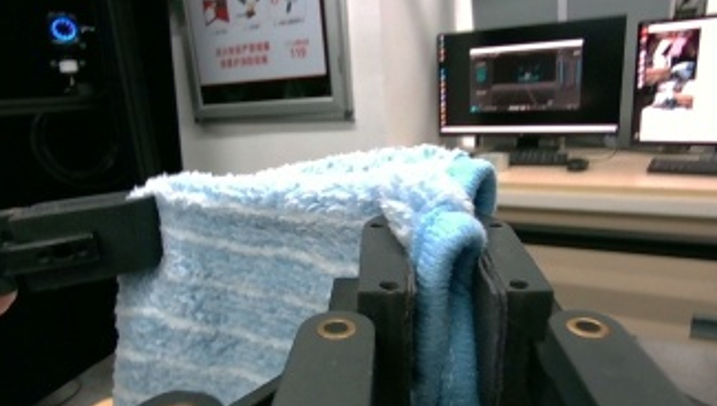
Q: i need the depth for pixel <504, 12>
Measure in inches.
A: Approximately 70.4 inches.
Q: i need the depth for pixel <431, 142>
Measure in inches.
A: Approximately 68.3 inches.
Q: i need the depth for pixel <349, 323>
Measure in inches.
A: Approximately 2.7 inches.
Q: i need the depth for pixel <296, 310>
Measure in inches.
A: Approximately 5.6 inches.
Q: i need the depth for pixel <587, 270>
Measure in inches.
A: Approximately 49.2 inches.
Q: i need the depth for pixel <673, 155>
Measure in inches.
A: Approximately 53.4 inches.
